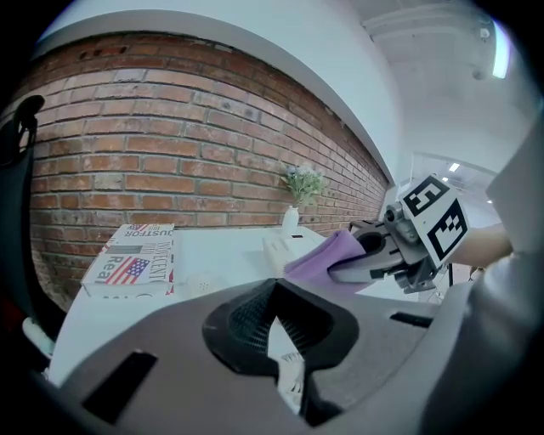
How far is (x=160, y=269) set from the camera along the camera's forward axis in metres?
0.176

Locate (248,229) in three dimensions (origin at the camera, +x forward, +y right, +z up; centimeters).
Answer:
(53.1, -10.4, -5.4)

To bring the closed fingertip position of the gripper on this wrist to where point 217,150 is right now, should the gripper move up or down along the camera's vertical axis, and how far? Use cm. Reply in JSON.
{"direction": "up", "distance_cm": 27.8}

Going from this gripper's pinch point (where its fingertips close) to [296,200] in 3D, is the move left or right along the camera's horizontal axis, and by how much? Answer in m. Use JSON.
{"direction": "right", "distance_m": 0.088}

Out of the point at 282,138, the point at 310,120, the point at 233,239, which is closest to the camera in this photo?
the point at 233,239

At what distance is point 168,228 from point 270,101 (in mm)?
591

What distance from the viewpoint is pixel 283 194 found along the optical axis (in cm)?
59.6

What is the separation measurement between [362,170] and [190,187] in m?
1.309

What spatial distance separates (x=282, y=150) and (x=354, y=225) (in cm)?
105.1

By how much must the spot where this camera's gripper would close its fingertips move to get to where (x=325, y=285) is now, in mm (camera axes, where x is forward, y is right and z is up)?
(73, 76, -56)

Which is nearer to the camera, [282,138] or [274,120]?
[274,120]

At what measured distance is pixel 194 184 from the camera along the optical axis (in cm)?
38.1

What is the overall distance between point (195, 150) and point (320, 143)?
23.88 inches

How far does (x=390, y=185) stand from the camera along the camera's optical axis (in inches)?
69.01

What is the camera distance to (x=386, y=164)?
1.047 m

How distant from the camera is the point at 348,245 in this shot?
15.2 cm

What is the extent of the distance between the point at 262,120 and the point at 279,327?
2.011ft

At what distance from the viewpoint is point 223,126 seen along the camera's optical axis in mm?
367

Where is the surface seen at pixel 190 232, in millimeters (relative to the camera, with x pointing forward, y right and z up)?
(399, -287, -54)

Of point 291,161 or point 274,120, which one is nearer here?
point 274,120

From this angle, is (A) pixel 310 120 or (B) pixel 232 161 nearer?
(B) pixel 232 161

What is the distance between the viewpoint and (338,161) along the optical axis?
76.9cm

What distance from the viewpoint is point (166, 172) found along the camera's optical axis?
0.320 metres

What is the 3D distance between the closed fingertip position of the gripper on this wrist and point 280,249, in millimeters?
195

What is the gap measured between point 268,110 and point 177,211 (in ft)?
1.684

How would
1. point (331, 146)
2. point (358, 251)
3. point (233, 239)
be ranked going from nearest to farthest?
point (358, 251), point (233, 239), point (331, 146)

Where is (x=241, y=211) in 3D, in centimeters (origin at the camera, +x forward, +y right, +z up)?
(50.8, -12.8, 2.0)
